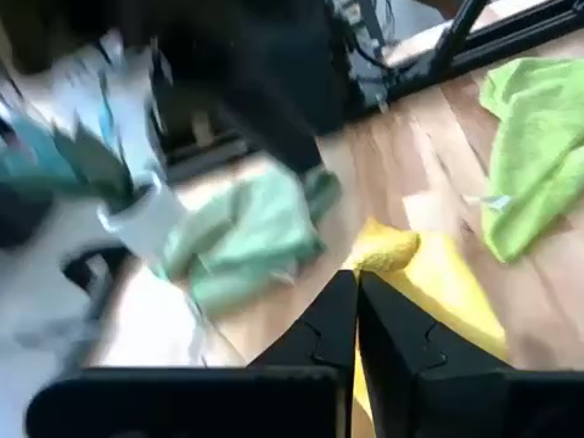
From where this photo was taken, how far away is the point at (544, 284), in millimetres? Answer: Depth: 294 millimetres.
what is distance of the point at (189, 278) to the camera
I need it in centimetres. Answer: The point at (189, 278) sits about 51.4 centimetres away.
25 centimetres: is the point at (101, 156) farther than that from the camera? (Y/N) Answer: Y
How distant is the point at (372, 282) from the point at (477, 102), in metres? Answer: About 0.479 metres apart.
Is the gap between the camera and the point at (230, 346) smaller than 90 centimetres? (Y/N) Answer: Y
